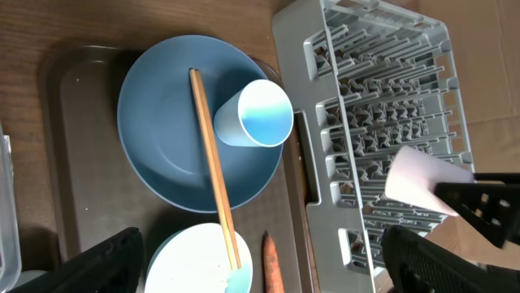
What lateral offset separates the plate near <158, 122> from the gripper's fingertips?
12.1 centimeters left.
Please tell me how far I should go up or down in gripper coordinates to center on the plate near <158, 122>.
3.7 centimeters down.
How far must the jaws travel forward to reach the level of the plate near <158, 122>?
21.6 centimeters.
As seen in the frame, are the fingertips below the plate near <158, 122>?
Yes.
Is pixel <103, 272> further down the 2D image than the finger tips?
Yes.
